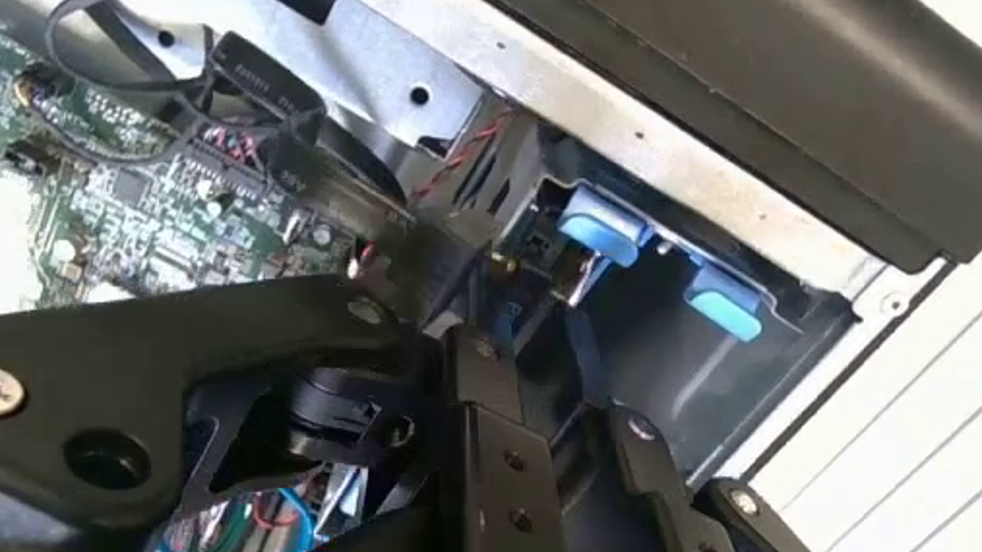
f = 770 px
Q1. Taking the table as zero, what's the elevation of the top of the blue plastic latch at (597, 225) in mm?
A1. The top of the blue plastic latch at (597, 225) is 154 millimeters above the table.

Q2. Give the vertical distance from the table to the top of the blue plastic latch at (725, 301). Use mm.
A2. Measured up from the table, the highest point of the blue plastic latch at (725, 301) is at 155 millimeters.

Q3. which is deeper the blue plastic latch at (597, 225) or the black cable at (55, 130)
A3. Seen from the camera, of the blue plastic latch at (597, 225) and the black cable at (55, 130) the further one is the black cable.

